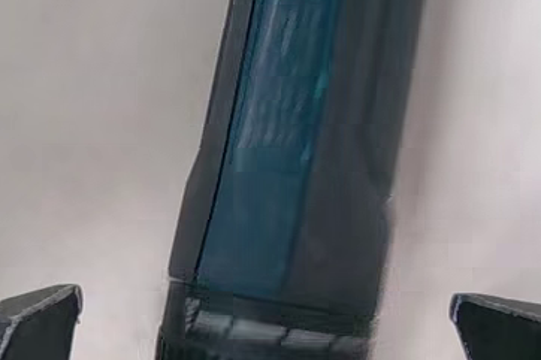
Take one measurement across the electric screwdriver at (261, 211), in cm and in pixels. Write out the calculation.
Actual span ≈ 3.3 cm
Endpoints: (184, 199), (389, 232)
Apparent span = √((389 - 184)² + (232 - 199)²) = 208 px
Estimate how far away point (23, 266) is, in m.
0.129
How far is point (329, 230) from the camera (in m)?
0.087
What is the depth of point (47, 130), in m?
0.131
